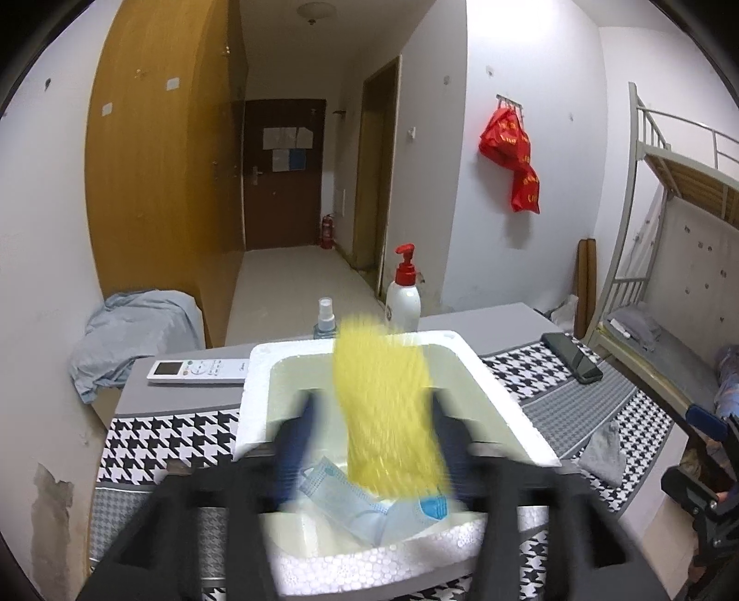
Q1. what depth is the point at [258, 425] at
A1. approx. 0.5 ft

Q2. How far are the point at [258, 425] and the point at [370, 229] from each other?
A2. approx. 9.2 ft

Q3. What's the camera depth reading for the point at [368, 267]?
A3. approx. 9.7 ft

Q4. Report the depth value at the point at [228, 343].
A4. approx. 5.6 ft

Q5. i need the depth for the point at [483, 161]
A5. approx. 4.0 ft

